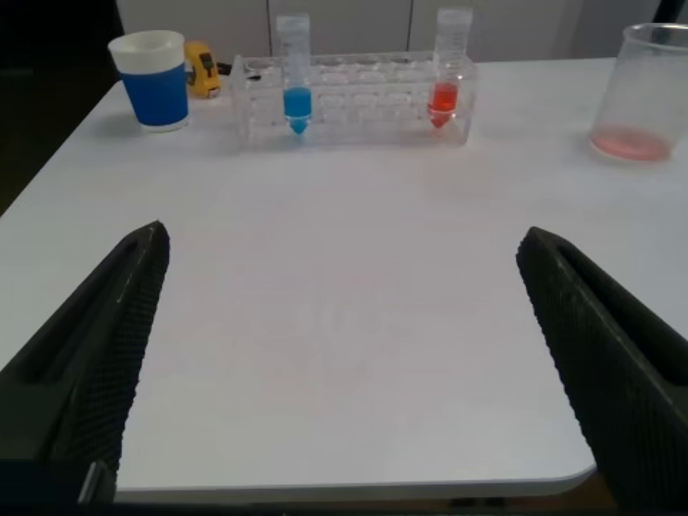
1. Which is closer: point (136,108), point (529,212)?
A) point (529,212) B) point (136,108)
A
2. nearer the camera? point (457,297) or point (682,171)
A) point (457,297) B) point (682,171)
A
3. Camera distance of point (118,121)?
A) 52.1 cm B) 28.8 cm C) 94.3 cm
A
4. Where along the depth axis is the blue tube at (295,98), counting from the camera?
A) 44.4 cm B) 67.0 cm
A
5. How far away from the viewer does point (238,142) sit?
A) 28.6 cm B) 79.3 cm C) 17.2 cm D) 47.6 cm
D
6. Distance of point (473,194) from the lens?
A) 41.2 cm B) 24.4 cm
A
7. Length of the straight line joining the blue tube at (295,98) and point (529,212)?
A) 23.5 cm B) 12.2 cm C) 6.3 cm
A
